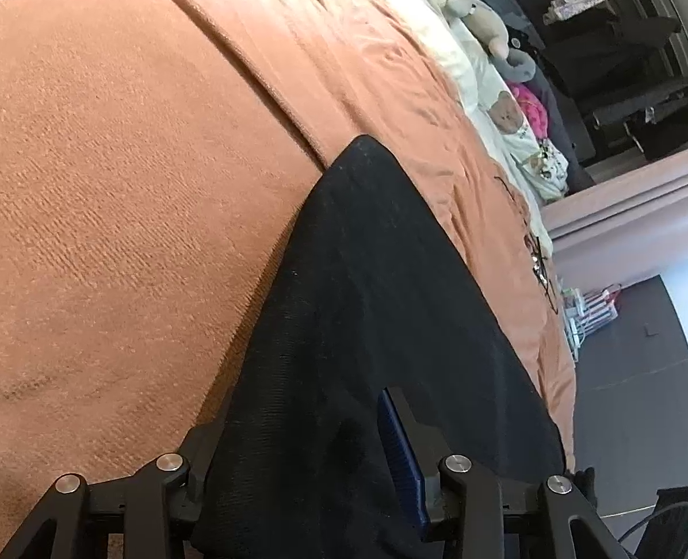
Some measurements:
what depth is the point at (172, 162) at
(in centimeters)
14.2

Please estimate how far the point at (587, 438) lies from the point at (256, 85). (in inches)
72.9

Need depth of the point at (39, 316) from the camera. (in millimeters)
81

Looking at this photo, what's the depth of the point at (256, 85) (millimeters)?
207

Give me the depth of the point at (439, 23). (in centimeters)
79.9

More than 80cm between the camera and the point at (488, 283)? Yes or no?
no

